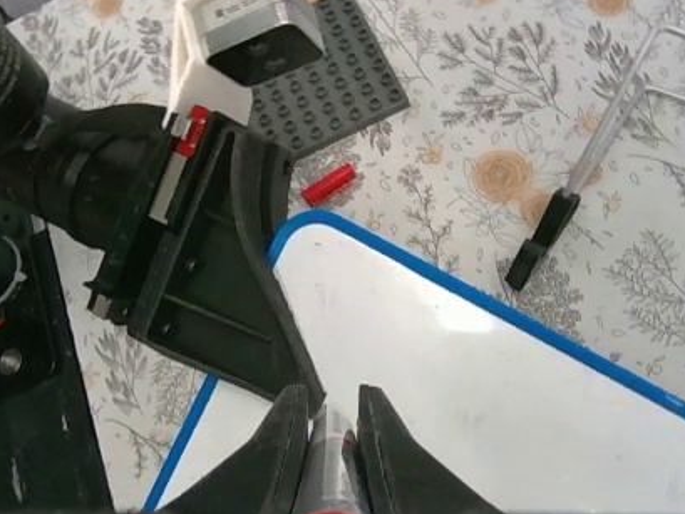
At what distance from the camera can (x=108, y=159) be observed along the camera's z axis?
28.9 centimetres

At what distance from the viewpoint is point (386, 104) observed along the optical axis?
0.497 meters

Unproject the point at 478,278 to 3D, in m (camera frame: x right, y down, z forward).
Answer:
(0.090, 0.015, 0.436)

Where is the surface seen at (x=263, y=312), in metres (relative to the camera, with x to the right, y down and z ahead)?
(-0.033, 0.023, 0.272)

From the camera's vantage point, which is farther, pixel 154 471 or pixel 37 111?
pixel 154 471

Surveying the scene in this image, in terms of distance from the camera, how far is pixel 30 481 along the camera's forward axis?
0.457 metres

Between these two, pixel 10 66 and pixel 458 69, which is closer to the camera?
pixel 10 66

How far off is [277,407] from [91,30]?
58.2 cm

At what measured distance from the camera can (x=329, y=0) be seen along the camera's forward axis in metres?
0.550

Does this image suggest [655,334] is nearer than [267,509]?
No

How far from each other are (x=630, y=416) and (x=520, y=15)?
36.2 cm

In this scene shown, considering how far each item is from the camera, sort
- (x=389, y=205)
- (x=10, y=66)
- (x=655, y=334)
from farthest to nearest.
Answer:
1. (x=389, y=205)
2. (x=655, y=334)
3. (x=10, y=66)

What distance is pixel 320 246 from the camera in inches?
10.97

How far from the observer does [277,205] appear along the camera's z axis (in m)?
0.297

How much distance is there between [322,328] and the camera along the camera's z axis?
27.6cm

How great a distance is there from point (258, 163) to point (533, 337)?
13.2 centimetres

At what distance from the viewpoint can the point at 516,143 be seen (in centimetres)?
46.8

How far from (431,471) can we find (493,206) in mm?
375

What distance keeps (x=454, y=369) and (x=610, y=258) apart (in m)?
0.209

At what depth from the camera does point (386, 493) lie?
87mm

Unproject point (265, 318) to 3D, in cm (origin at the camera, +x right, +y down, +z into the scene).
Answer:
(-3.2, 2.6, 27.2)

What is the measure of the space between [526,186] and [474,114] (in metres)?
0.070

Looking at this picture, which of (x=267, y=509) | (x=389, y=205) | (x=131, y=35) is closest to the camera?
(x=267, y=509)
